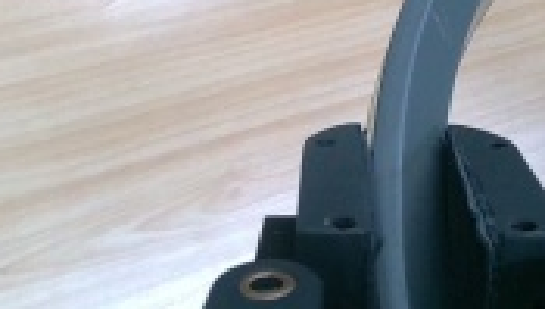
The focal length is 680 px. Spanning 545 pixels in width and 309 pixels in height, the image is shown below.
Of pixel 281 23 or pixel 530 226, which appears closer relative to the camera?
pixel 530 226

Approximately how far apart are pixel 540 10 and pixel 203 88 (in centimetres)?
29.0

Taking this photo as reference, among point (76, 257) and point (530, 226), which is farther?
point (76, 257)

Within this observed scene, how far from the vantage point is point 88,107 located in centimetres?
44.0

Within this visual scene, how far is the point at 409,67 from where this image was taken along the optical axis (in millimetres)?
99

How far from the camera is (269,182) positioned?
43.3 cm

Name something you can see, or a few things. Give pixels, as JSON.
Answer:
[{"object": "grey ring", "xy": [434, 135]}]

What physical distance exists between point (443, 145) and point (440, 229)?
0.01m

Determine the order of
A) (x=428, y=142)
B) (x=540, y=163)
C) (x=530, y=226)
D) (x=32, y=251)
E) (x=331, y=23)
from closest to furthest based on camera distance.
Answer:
(x=530, y=226) < (x=428, y=142) < (x=32, y=251) < (x=540, y=163) < (x=331, y=23)

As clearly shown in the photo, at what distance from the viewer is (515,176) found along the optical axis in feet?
0.28

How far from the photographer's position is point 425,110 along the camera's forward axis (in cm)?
9.8

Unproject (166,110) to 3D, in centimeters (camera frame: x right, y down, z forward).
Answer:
(-6.5, -2.7, 44.7)

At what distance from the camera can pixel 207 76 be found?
464 millimetres

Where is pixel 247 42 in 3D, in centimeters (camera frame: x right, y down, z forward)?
(-1.5, -7.8, 48.3)

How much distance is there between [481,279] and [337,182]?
0.02m

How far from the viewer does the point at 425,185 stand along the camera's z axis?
0.09 metres

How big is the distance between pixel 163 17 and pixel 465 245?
0.42 metres

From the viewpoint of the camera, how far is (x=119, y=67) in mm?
457
